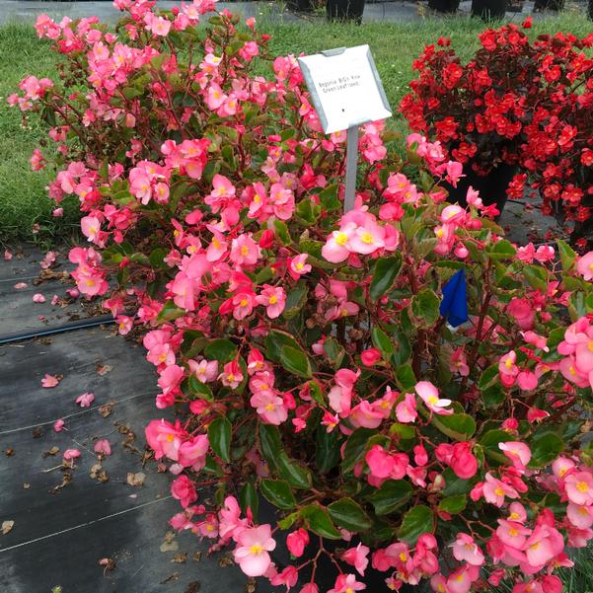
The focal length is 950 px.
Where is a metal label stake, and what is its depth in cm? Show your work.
Position in the image: (345, 99)
Edges: (337, 47), (353, 205)
Apparent size = √((353 - 337)² + (205 - 47)²) = 159 px
Real size ≈ 20.2 cm
Depth = focal length × real size / apparent size = 950 × 20.2 / 159 = 120.7 cm
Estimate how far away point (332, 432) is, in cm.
115.9
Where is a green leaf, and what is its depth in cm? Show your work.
Position in the image: (349, 515)
Edges: (330, 504), (370, 526)
Apparent size = √((370 - 330)² + (526 - 504)²) = 46 px
Real size ≈ 5.3 cm
Depth = focal length × real size / apparent size = 950 × 5.3 / 46 = 109.5 cm
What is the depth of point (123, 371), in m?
1.90
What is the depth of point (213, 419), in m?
1.11
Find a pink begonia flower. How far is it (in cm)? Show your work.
Position in the image: (255, 550)
Edges: (249, 575), (259, 525)
Apparent size = √((259 - 249)² + (575 - 525)²) = 51 px
Real size ≈ 5.6 cm
Depth = focal length × real size / apparent size = 950 × 5.6 / 51 = 104.3 cm
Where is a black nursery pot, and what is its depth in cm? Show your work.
Position in the image: (483, 185)
Edges: (449, 193), (514, 176)
Apparent size = √((514 - 449)² + (193 - 176)²) = 67 px
Real size ≈ 18.2 cm
Depth = focal length × real size / apparent size = 950 × 18.2 / 67 = 258.1 cm
